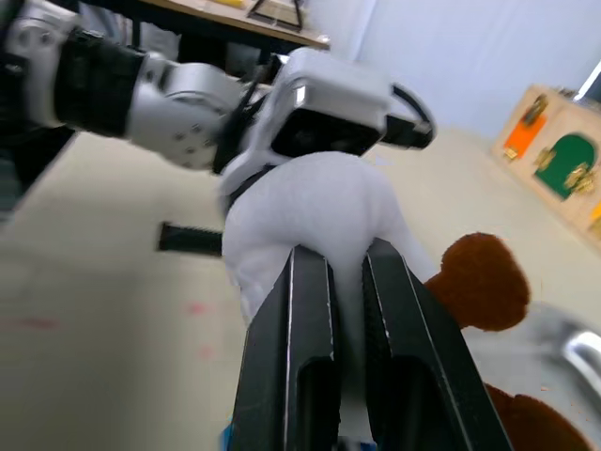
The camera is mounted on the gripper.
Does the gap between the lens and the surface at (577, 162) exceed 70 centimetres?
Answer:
no
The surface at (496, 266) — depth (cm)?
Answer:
About 7.1 centimetres.
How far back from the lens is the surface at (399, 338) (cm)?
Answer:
About 6.3 centimetres from the camera.
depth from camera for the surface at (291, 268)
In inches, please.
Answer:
The depth is 3.0 inches.
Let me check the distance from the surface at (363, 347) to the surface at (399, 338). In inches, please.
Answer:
Close to 0.5 inches.
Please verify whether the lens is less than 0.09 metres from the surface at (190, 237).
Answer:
no
